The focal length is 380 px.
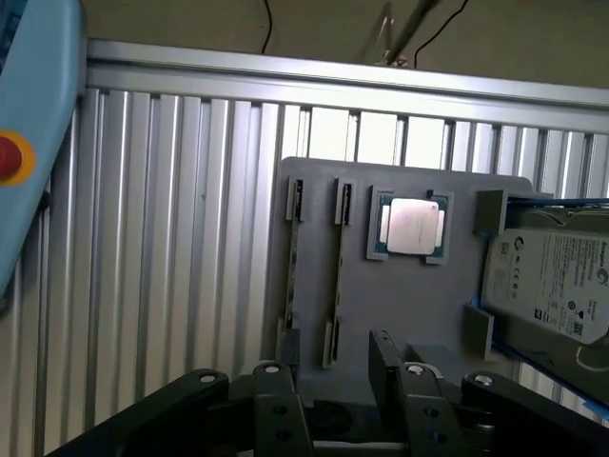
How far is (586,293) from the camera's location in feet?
0.660

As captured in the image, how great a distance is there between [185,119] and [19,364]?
0.241 metres

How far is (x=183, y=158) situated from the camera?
29.9cm

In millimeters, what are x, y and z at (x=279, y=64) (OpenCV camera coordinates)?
(-19, -134, 296)

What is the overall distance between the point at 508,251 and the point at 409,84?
0.497 feet

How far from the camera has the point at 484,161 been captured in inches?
12.18

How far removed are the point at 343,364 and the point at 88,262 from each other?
0.223 m

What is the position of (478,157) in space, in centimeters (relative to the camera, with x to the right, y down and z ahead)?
(14.5, -6.2, 30.9)

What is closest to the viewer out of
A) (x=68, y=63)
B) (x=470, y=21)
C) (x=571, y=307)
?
(x=571, y=307)

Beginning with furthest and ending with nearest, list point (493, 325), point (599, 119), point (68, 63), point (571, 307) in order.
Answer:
point (599, 119) > point (493, 325) > point (68, 63) > point (571, 307)

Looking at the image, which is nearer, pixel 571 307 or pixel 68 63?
pixel 571 307

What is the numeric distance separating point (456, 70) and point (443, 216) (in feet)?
3.385

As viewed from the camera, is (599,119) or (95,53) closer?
(95,53)

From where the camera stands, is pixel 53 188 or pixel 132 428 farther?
pixel 53 188

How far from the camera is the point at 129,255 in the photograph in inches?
11.85

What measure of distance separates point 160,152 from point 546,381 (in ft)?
1.250

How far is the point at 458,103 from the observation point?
1.001ft

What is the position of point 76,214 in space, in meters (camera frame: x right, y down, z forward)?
(-0.183, -0.015, 0.298)

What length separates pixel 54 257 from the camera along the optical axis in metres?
0.299

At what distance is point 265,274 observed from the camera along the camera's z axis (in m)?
0.306

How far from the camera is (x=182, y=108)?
0.298 m

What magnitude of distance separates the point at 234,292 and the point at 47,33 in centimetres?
22.3

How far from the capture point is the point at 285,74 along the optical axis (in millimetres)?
297
